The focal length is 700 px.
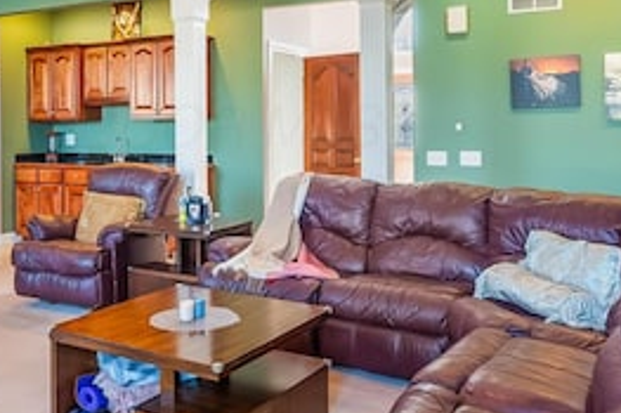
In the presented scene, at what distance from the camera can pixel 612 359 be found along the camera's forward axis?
7.76 feet

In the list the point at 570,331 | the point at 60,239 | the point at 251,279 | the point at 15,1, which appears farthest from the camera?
the point at 15,1

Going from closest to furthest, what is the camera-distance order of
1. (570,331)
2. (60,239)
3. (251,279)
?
(570,331) → (251,279) → (60,239)

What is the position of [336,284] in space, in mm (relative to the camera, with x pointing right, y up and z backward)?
(119, -400, -3864)

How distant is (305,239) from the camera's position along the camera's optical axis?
4496mm

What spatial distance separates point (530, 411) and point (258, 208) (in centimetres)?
492

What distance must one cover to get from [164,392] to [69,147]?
19.2 feet

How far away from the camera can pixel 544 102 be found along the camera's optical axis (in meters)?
5.64

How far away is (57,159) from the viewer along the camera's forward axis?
7.73m

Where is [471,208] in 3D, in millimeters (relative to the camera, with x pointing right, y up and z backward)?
(888, 7, -4133)

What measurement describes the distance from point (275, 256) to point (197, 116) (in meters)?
2.16

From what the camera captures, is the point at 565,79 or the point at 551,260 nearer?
the point at 551,260

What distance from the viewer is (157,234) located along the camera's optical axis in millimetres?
4753

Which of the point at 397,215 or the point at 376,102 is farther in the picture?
the point at 376,102

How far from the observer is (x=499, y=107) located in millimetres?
5795

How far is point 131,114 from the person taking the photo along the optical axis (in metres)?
7.45

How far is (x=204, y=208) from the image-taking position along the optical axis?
466 cm

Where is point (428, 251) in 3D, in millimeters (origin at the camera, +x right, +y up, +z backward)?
(650, -235, -4156)

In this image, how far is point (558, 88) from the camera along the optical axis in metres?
5.58

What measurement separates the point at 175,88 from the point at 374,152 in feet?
7.24

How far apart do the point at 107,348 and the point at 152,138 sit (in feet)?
17.0

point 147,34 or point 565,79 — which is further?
point 147,34

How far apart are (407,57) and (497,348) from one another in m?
5.77
